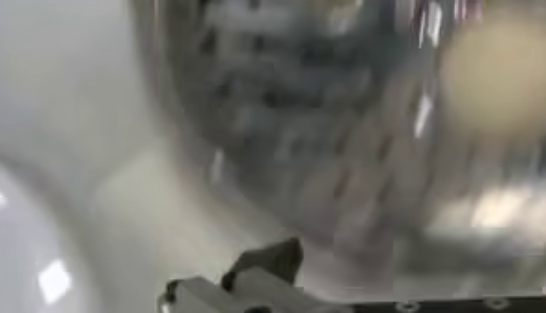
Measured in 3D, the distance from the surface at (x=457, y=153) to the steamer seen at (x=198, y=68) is 15 centimeters.
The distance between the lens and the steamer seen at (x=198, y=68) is 32 centimeters.
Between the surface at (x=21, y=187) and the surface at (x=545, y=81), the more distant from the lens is the surface at (x=21, y=187).
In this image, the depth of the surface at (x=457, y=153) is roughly 33 centimeters.
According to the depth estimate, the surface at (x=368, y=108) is 34 centimeters from the camera.
